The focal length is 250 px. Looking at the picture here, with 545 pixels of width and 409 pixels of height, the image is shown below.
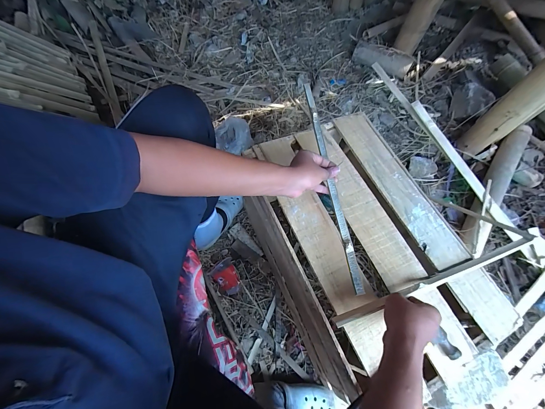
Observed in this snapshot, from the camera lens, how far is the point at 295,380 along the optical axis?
0.70 metres

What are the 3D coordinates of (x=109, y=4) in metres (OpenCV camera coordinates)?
(-0.721, -0.886, 1.097)

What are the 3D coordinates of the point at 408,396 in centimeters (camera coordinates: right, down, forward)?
(15.9, 22.5, 29.0)

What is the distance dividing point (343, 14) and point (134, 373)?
161.2cm

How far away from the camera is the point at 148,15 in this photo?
114.7 cm

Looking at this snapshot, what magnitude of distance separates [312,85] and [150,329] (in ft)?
3.62

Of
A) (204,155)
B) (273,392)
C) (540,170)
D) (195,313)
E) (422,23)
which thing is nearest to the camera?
(204,155)

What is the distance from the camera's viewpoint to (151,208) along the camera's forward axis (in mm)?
405

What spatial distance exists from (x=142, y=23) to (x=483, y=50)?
64.08 inches

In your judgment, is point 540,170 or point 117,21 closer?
point 540,170

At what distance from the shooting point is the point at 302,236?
523mm

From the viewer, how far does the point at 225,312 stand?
0.79 meters

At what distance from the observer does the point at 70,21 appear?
1.01 meters

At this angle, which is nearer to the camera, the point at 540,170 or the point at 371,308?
the point at 371,308

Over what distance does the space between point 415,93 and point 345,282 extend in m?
1.01

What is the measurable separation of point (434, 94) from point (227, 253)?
3.743 ft

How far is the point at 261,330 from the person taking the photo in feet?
2.51

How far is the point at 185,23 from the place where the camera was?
1.19 meters

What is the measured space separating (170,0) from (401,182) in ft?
4.55

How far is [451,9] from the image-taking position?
1.19 m

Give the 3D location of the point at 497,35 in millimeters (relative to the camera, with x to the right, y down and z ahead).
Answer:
(1068, -799, 1174)

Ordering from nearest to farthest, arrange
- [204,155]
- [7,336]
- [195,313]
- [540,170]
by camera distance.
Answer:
[7,336] → [204,155] → [195,313] → [540,170]

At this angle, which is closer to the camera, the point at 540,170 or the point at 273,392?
the point at 273,392
